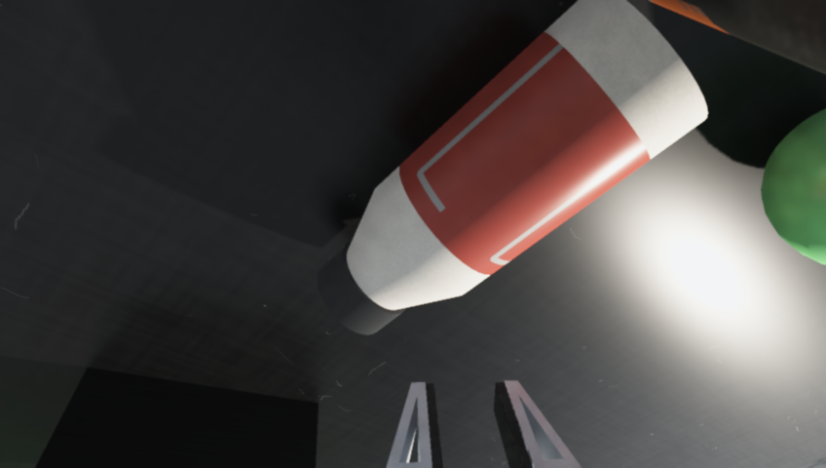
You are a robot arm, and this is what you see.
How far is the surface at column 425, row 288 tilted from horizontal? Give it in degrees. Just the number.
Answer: 21
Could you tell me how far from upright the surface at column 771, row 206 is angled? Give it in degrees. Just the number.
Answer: 12
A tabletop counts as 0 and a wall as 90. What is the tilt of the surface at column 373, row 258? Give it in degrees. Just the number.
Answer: 53
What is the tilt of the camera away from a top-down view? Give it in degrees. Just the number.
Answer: 39
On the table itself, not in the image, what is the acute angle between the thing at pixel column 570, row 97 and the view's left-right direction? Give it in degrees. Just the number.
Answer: 44
